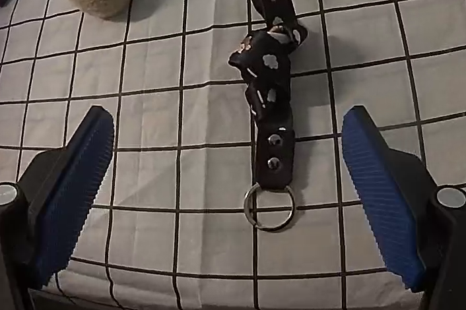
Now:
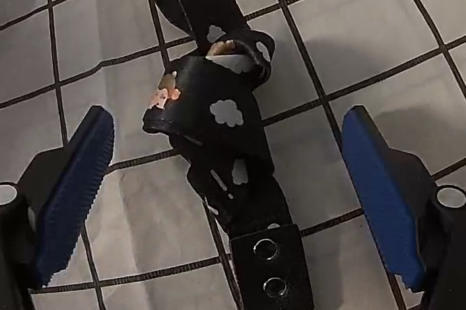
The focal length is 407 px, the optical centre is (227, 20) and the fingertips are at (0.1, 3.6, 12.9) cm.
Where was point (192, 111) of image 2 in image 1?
[254, 57]
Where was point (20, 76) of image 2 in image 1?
[160, 24]
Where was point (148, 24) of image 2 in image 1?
[244, 8]
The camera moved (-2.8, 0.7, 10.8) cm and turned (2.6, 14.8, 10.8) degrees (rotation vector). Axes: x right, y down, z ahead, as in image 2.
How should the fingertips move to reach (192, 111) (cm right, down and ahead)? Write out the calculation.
In image 1: (254, 57)
Lens distortion: small
Without the rotation = (254, 57) rotated by (-2.6, -14.8, -10.8) degrees = (157, 81)
Disparity in x = 157 - 192 = -35 px
Pixels from centre = 157 - 227 = -70 px
Depth = (focal length * move right - pixels from centre * move ahead) / disparity = (407 * (-2.8) - (-70) * 10.8) / (-35) = (-1139.6 - (-756)) / (-35) = -383.6 / (-35) = 11.0 cm
Right of the camera = (x - centre x) * depth / focal length = (192 - 227) * 11.0 / 407 = -0.9 cm
Down from the camera = (y - centre y) * depth / focal length = (111 - 20) * 11.0 / 407 = 2.5 cm
From the fingertips = (right, down, depth) - fingertips = (-0.9, 2.5, 11.0) - (0.1, 3.6, 12.9) = (-1.0, -1.1, -1.9) cm
Is that point where the fingertips would close? maybe
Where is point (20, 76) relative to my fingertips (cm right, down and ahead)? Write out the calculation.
In image 1: (160, 24)
Lens distortion: too large to triangulate
Estimated depth ~ 15.6 cm
Right of the camera ~ -8.8 cm
Down from the camera ~ 2.4 cm
From the fingertips = (right, down, depth) - fingertips = (-8.8, 2.4, 15.6) - (0.1, 3.6, 12.9) = (-8.9, -1.2, 2.7) cm
Is that point where the fingertips would close? no
